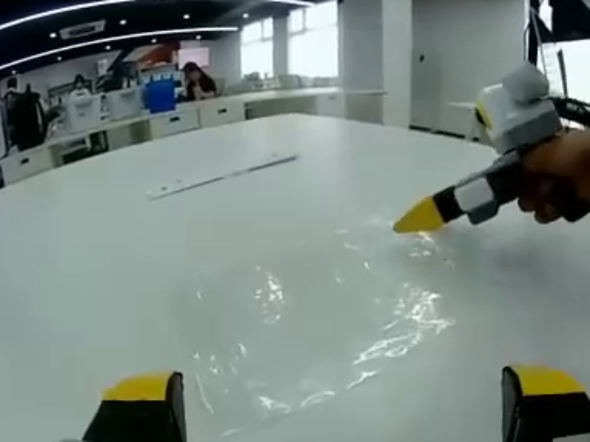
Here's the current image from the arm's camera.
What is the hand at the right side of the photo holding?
A gripper-like tool with a yellow tip
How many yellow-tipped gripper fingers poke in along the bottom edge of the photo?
Two yellow-tipped fingers poke in along the bottom edge.
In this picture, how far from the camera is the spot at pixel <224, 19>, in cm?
roughly 549.4 centimeters
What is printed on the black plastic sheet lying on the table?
The plastic sheet on the table is clear, not black, and no printing can be seen on it.
